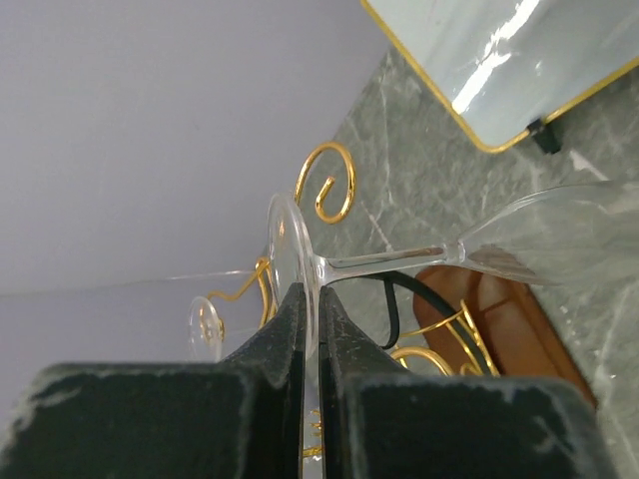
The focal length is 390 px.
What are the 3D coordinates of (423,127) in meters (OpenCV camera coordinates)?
(0.128, -0.140, 0.475)

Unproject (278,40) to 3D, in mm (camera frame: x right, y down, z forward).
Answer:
(-47, -232, 447)

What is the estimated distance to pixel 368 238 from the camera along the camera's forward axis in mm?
550

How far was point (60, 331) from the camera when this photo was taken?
555mm

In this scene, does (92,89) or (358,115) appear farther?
(358,115)

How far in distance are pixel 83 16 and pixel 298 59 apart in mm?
228

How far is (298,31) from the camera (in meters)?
0.45

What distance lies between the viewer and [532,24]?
0.31 metres

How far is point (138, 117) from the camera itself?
0.45 m

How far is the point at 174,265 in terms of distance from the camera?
683 mm

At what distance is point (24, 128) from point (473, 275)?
19.44 inches

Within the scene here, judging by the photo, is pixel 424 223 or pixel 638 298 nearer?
pixel 638 298

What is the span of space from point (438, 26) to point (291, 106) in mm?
235

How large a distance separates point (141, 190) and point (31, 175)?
12.3 centimetres

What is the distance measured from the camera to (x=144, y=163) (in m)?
0.50

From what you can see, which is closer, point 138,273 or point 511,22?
point 511,22

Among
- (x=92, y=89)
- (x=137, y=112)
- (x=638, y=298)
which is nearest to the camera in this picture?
(x=638, y=298)

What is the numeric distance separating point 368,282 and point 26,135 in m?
0.44

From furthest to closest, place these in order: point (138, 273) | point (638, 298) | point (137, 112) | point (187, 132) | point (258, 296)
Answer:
point (258, 296) → point (138, 273) → point (187, 132) → point (137, 112) → point (638, 298)

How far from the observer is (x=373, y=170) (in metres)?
0.54

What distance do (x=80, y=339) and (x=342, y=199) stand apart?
435mm

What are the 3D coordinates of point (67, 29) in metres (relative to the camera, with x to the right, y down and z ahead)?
(-0.229, -0.194, 0.352)

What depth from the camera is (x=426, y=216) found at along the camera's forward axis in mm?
475
